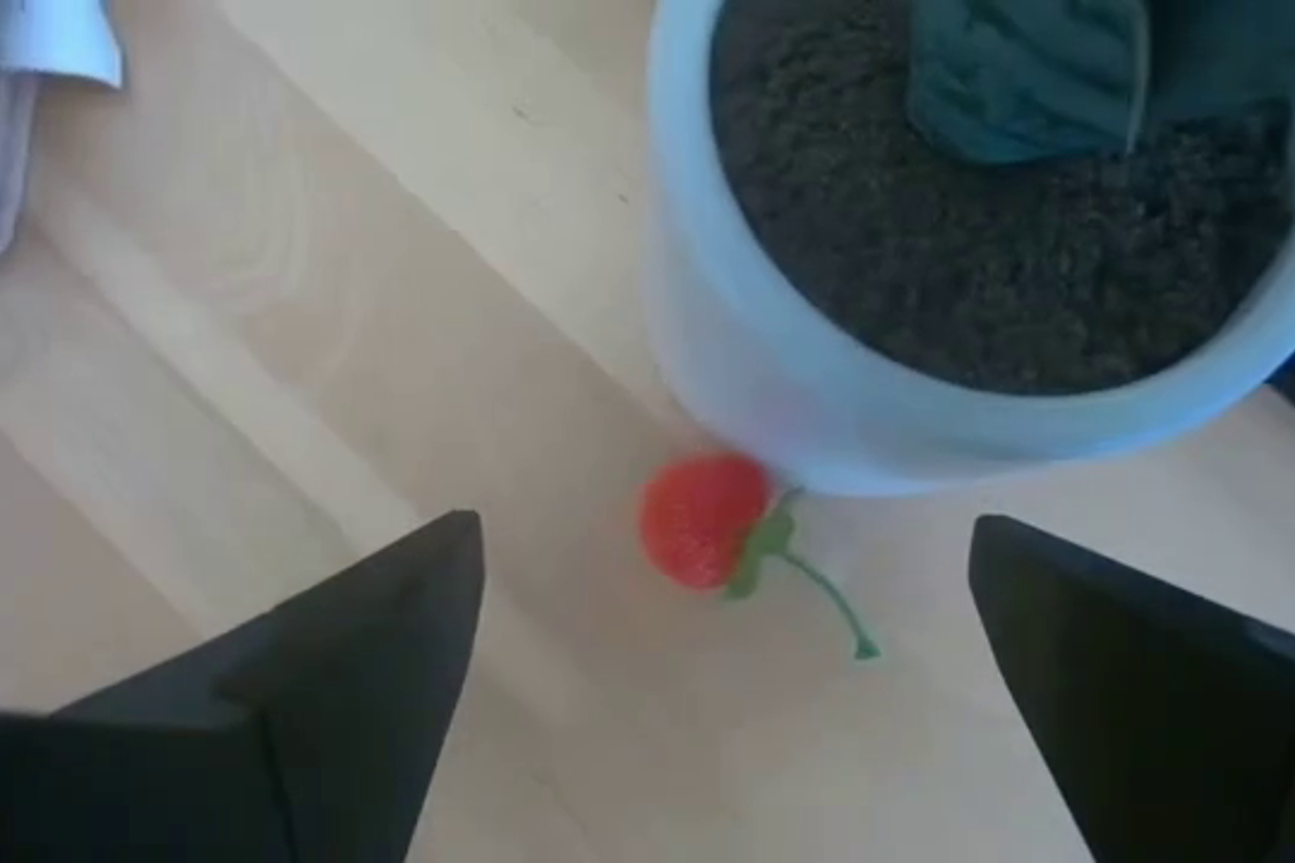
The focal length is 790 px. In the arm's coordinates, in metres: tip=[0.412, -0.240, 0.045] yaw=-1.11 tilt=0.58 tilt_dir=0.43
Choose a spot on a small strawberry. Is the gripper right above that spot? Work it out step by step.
Small strawberry: pixel (711, 528)
Spot straight below the gripper: (717, 581)
Offset right in the picture ≈ -0.002 m
Offset up in the picture ≈ 0.010 m
Picture right, in the arm's axes = (cos(yaw), sin(yaw)) = (cos(-1.11), sin(-1.11)) = (0.445, -0.896)
Picture up, in the arm's axes = (-sin(yaw), cos(yaw)) = (0.896, 0.445)
Move = offset right × picture right + offset up × picture up = -0.002 × (0.445, -0.896) + 0.010 × (0.896, 0.445) = (0.008, 0.006) m
New position = tip + move = (0.412, -0.240) + (0.008, 0.006) = (0.420, -0.234) m
Distance to move = √(0.008² + 0.006²) = 0.010 m
Lined up (within 0.02 m)? 0.010 < 0.02, so yes
